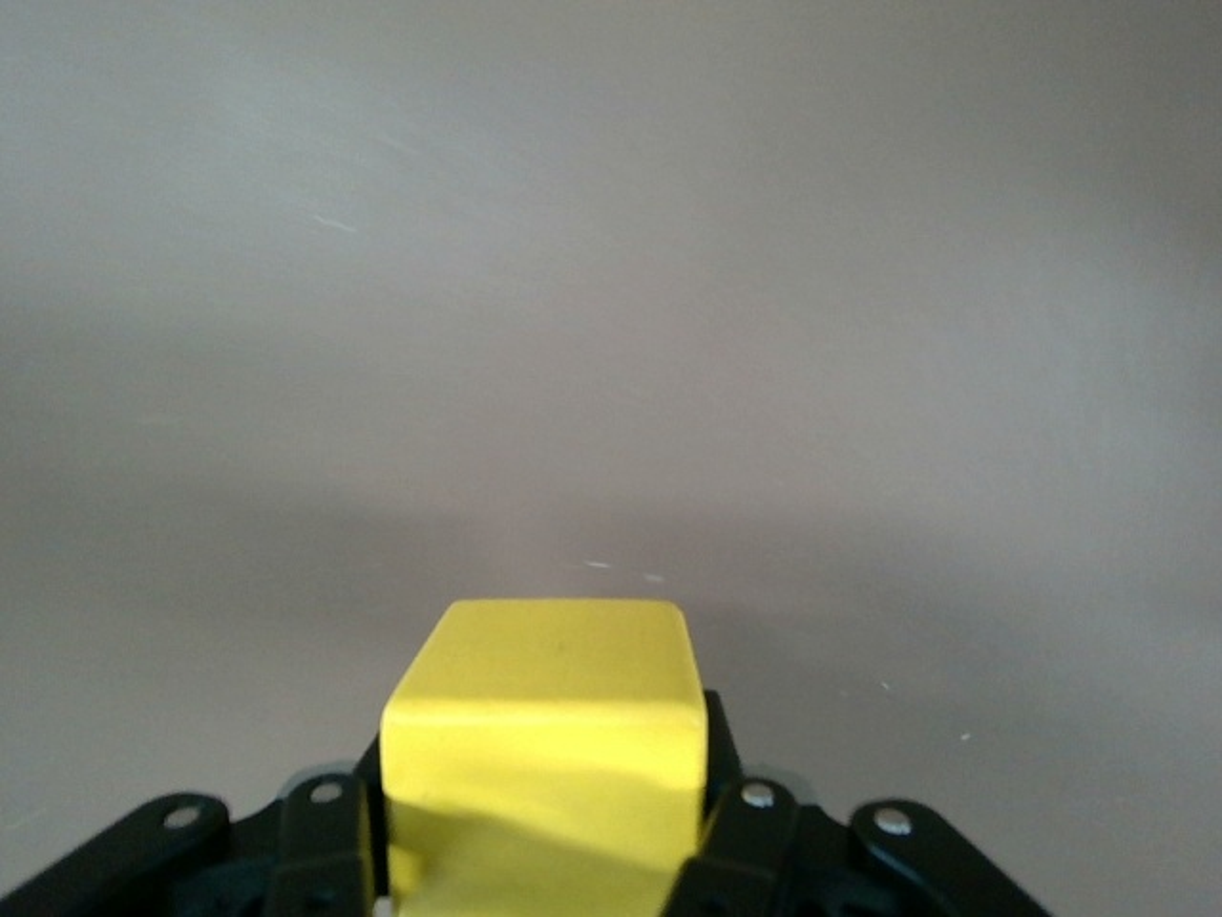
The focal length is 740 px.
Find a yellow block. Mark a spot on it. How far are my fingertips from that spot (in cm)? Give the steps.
Where the fingertips would meet: pixel (567, 730), depth: about 16.4 cm
Yellow block: pixel (545, 726), depth: about 11.3 cm
Forward = object depth - fingertip depth = 11.3 - 16.4 = -5.1 cm
Right of the fingertips: about 0.0 cm
Down from the fingertips: about -1.9 cm
Distance = sqrt(forward^2 + right^2 + down^2) = sqrt((-5.1)^2 + 0.0^2 + (-1.9)^2) = 5.4 cm
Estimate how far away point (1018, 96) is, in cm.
24.8
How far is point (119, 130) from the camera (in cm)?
25.5
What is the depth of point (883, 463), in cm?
26.7
